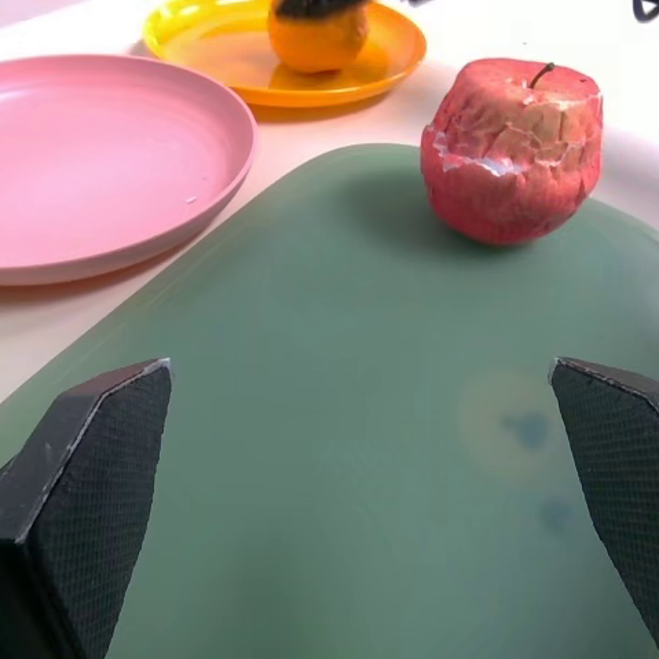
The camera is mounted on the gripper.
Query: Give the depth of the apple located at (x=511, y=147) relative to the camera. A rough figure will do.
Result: 21 cm or so.
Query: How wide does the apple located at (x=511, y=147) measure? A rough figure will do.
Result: Somewhere near 7 cm.
